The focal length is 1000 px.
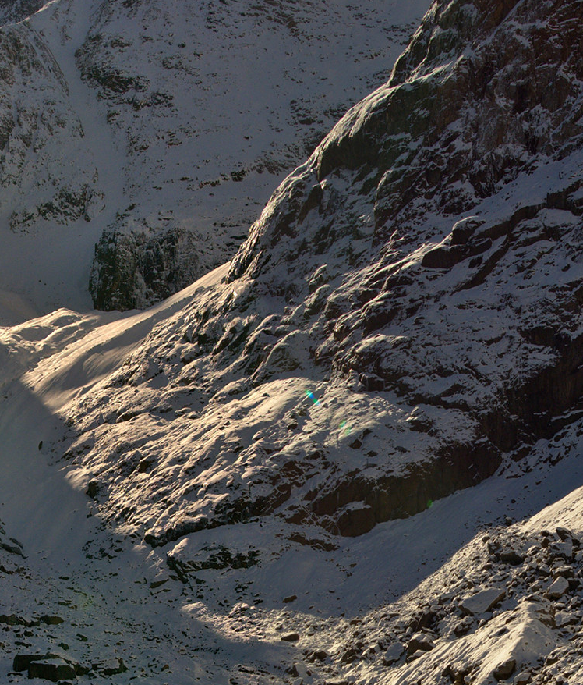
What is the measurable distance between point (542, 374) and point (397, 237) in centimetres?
1353

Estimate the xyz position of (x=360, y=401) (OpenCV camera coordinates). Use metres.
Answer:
(3.00, 2.65, 43.68)

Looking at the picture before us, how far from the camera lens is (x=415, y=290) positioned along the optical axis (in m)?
46.6

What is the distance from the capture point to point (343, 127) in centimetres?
6005

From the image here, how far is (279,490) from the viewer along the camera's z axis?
1648 inches

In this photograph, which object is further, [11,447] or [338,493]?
[11,447]

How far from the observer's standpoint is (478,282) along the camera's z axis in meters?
45.0

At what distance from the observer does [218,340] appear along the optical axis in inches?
2193

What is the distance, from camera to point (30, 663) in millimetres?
24841

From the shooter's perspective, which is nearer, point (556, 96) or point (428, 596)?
point (428, 596)

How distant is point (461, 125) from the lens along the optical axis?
5249 centimetres

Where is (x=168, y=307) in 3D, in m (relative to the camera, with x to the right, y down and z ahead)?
(-8.37, -2.22, 68.15)

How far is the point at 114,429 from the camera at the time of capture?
174ft

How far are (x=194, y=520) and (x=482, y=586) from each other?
51.8ft

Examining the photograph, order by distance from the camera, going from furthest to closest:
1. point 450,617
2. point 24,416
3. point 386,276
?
point 24,416 > point 386,276 > point 450,617

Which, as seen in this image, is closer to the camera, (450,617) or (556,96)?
(450,617)

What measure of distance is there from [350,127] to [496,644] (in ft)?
127

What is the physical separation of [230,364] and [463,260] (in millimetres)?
13794

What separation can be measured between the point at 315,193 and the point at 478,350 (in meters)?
19.0

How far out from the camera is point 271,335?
5187 cm

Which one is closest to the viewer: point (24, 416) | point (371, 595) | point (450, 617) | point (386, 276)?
point (450, 617)

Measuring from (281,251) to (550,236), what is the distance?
17642mm

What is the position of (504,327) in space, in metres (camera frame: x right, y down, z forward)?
(8.90, -0.54, 42.35)
